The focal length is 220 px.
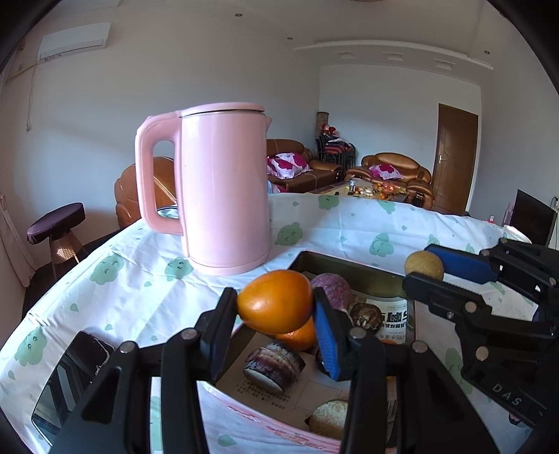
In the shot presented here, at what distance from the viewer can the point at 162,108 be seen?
1.789 meters

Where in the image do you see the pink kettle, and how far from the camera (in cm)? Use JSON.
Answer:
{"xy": [223, 188], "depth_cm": 24.9}

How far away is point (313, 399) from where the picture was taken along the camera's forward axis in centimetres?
13.9

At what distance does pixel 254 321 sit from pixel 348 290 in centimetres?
13.8

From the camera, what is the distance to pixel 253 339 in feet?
0.638

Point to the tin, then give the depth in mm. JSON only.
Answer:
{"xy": [353, 269], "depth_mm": 247}

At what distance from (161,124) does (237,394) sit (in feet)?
0.958

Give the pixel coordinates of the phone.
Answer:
[70,377]

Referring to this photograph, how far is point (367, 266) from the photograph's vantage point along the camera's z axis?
0.775 feet

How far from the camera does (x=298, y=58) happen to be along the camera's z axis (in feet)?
9.951

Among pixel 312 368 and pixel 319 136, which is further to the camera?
pixel 319 136

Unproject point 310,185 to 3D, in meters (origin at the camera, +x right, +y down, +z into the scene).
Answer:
(0.483, -0.697, 2.688)

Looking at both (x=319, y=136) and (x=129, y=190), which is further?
(x=319, y=136)

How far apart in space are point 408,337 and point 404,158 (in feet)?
13.152

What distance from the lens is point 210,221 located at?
265 mm

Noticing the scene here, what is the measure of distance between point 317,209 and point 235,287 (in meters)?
0.229

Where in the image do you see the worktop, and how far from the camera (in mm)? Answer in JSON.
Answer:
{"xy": [349, 227], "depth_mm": 389}

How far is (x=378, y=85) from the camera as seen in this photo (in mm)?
3058

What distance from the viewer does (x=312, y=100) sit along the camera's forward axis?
12.346ft

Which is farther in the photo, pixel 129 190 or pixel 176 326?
pixel 129 190

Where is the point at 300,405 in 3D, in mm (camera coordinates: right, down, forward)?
(22, 136, 134)
